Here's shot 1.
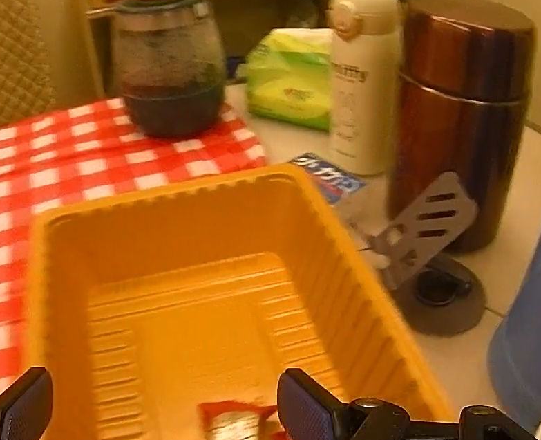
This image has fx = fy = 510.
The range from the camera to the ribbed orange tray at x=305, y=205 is 38.4 cm.
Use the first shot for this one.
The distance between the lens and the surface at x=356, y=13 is 42.4 cm.
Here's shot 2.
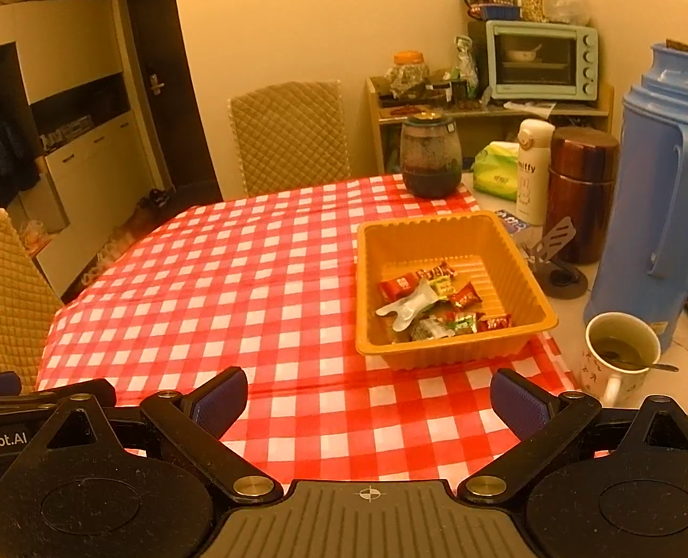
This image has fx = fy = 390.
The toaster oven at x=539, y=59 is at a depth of 114.9 cm.
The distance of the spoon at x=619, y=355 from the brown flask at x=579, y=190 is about 25.0 cm.
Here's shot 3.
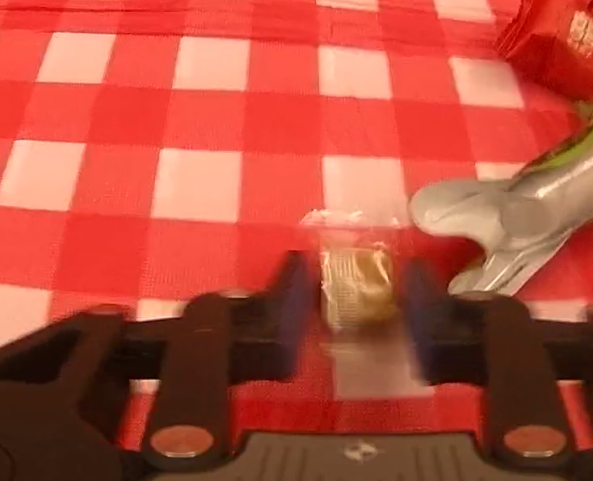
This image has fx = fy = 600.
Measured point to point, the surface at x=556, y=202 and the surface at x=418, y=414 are 7.6 cm apart.
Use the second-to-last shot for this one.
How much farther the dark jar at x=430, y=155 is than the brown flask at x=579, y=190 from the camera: 24.6 cm.
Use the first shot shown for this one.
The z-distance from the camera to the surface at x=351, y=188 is 45.4 cm.
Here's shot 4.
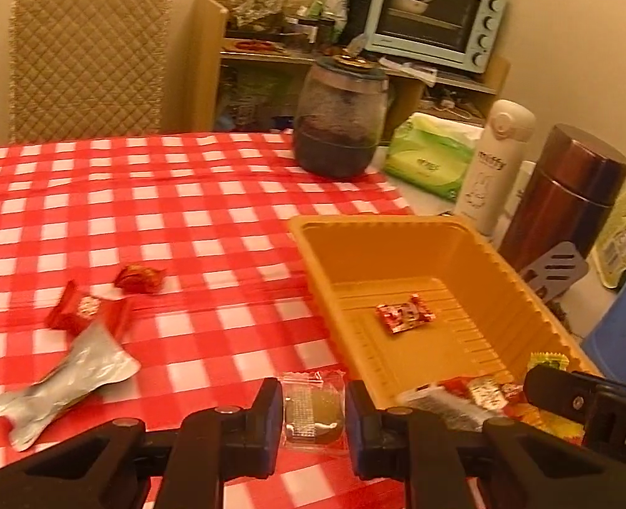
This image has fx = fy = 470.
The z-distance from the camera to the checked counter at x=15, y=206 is 46.8 cm.
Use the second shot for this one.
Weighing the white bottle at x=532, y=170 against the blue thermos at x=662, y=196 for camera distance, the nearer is the blue thermos.
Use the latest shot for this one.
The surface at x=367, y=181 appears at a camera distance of 67.8 cm.
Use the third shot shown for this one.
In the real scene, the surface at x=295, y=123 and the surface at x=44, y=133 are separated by 9.0 cm, point to point.
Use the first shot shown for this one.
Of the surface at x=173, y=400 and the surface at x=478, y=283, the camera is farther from the surface at x=478, y=283.
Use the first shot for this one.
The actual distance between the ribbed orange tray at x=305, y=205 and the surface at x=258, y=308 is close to 8.4 cm.
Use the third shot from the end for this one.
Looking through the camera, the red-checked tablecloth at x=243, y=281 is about 64.5 cm away.
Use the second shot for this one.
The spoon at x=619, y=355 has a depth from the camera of 35.4 cm.
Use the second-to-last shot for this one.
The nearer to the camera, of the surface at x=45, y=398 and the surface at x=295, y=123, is the surface at x=45, y=398.
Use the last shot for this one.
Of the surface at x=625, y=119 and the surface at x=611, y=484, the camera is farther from the surface at x=625, y=119.
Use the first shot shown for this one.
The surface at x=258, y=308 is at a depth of 37.9 cm.
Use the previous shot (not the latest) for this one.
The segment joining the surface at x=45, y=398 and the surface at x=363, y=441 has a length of 4.0 cm.
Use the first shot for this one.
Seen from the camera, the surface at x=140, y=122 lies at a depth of 57.9 cm.
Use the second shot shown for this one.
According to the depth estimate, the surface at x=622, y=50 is 93.2 cm from the camera.
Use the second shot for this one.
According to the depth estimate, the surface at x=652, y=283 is 32.3 cm from the camera.
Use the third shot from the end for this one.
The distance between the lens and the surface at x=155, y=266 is 73.9 cm.
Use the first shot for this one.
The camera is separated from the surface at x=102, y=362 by 33.5 cm.
